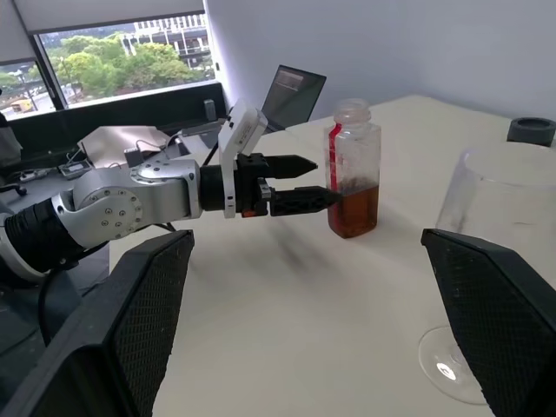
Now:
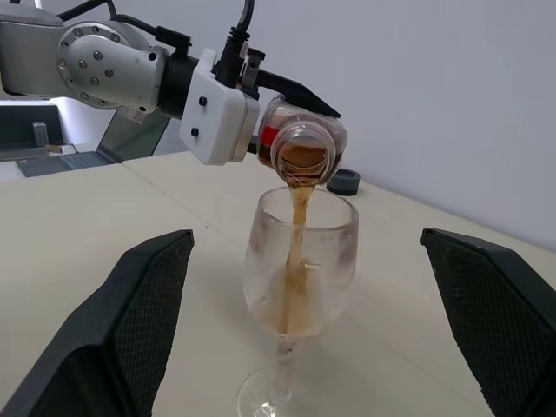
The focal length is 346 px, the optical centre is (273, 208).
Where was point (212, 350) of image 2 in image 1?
[389, 303]
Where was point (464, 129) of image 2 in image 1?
out of view
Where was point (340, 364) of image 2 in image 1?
hidden
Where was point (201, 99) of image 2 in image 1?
moved
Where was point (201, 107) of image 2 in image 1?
moved
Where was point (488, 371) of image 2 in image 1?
on the gripper
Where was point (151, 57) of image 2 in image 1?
moved
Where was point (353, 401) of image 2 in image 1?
out of view
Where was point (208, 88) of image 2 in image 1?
moved
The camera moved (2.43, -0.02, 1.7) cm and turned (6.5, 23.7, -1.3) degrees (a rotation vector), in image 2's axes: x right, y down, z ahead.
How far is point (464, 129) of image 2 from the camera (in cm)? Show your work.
Match in image 1: out of view, so can't triangulate
Depth by eye ≈ 57.6 cm
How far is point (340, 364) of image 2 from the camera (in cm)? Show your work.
Match in image 1: hidden, so can't triangulate
Depth by eye ≈ 30.2 cm
